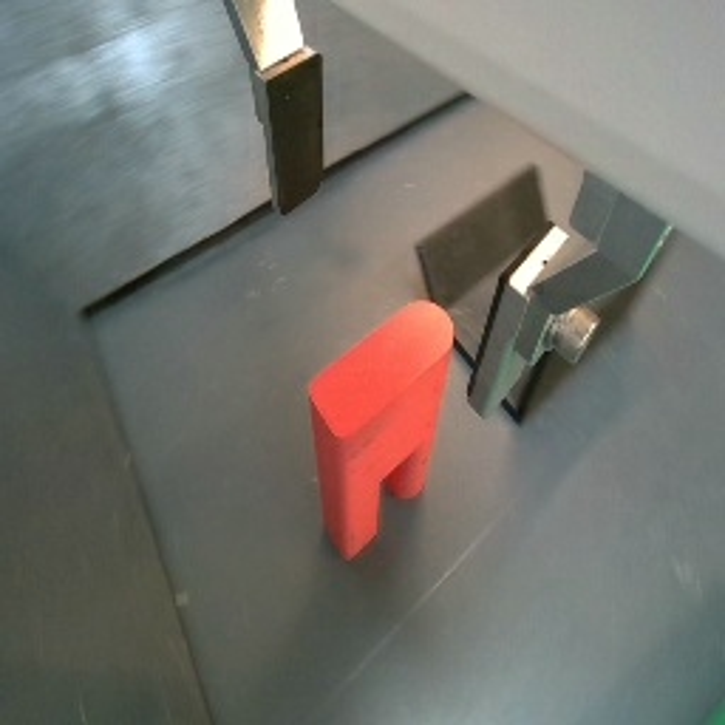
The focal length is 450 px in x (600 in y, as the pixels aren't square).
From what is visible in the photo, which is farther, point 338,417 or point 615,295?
point 615,295

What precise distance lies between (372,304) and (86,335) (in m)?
0.198

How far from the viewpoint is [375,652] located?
22.0 cm

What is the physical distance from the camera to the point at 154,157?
12.77 inches

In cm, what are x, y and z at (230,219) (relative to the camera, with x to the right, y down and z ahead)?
(-9.7, -8.6, 34.8)

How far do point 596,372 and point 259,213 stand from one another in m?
0.267

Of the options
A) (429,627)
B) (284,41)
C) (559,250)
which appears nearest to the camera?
(559,250)

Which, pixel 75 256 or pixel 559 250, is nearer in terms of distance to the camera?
pixel 559 250

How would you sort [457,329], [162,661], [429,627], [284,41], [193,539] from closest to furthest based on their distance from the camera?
[284,41], [162,661], [429,627], [193,539], [457,329]

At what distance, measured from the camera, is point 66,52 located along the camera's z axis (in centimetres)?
30.1

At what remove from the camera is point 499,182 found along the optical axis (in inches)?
15.23

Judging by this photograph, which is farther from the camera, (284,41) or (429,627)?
(429,627)

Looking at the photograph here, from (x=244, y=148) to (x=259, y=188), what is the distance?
0.025 metres

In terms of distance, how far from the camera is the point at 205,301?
325mm

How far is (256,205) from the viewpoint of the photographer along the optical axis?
35.6 centimetres

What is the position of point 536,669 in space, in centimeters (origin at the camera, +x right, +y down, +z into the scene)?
(9.0, 11.3, 21.7)

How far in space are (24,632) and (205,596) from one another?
81mm

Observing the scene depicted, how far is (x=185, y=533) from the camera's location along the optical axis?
248 millimetres

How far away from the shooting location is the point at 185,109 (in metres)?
0.331

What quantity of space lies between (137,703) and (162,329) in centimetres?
18.6

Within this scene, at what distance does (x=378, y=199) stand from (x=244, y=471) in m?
0.208

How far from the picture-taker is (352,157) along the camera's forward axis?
0.394 metres

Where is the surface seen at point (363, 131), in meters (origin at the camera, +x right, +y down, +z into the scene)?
(0.009, -0.155, 0.391)
